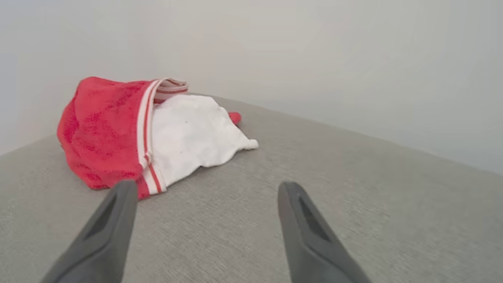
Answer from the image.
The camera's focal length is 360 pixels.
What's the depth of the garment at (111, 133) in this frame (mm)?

369 millimetres

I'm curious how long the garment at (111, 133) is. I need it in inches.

8.5 inches

